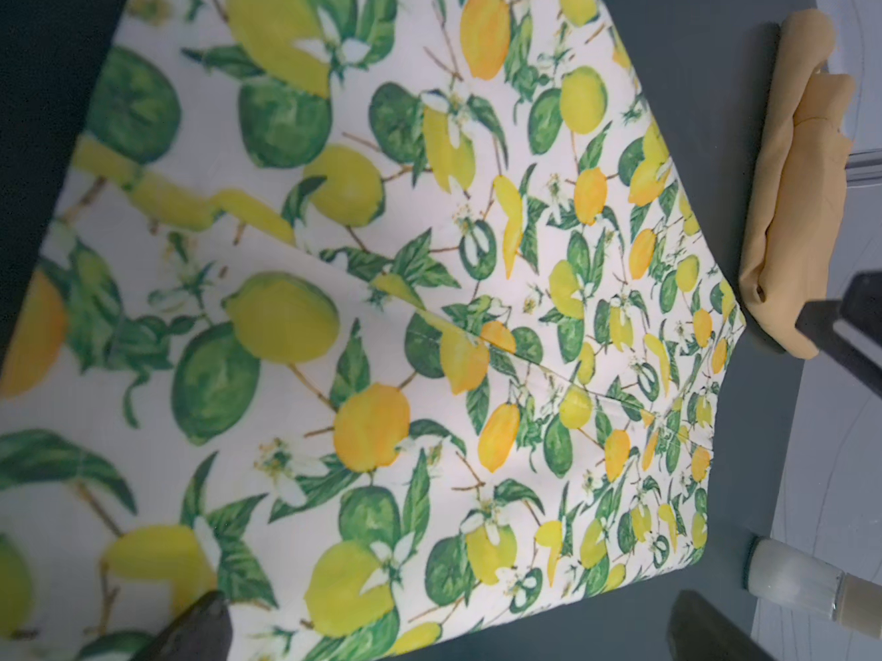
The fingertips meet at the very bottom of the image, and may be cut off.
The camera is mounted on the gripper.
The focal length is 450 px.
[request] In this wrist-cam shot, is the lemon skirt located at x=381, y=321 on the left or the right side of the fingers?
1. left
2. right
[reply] 1. left
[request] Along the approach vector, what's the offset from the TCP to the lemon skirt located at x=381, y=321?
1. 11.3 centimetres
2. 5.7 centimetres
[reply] 2. 5.7 centimetres
